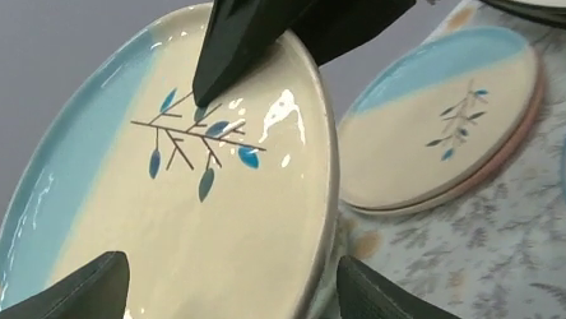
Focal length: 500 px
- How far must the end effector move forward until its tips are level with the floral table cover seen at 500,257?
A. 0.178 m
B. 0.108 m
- B. 0.108 m
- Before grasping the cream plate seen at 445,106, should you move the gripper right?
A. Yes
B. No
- A. Yes
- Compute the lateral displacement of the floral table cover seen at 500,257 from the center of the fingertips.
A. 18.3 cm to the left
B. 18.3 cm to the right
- B. 18.3 cm to the right
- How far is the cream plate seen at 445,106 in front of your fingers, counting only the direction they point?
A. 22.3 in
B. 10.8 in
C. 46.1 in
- B. 10.8 in
